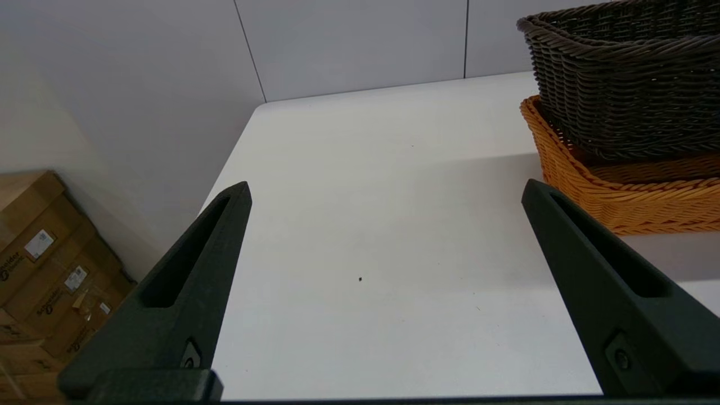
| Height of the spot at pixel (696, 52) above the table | 17.5 centimetres. |
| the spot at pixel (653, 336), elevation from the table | 22.4 centimetres. |
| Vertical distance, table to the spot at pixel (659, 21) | 14.9 centimetres. |
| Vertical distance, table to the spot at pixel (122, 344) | 23.6 centimetres. |
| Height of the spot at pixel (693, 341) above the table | 22.6 centimetres. |
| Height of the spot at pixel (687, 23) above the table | 14.3 centimetres. |
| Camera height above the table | 29.2 centimetres. |
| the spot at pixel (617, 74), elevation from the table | 15.9 centimetres. |
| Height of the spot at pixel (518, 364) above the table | 0.0 centimetres. |
